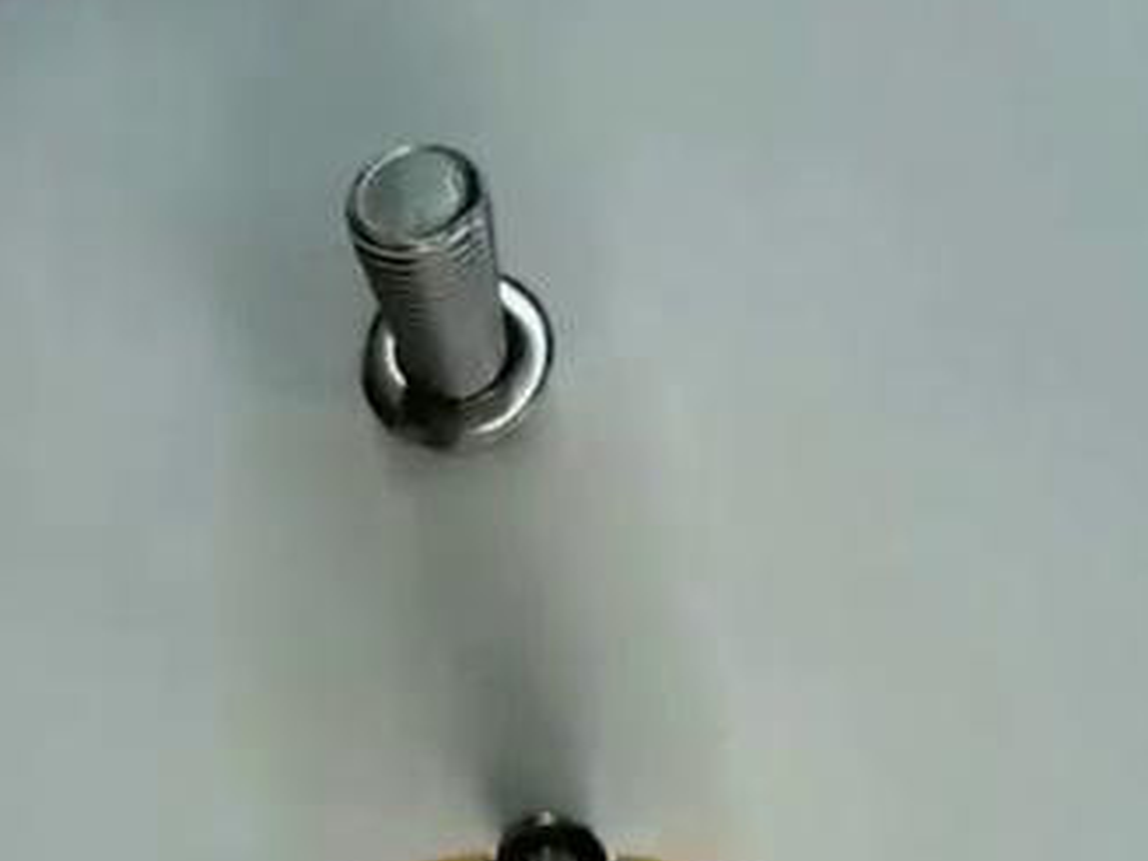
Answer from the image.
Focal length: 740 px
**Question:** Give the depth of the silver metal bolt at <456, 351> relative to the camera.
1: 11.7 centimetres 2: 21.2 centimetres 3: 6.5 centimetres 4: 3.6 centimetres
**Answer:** 1

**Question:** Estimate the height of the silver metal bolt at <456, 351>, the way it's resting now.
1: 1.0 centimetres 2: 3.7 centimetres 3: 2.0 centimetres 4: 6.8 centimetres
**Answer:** 4

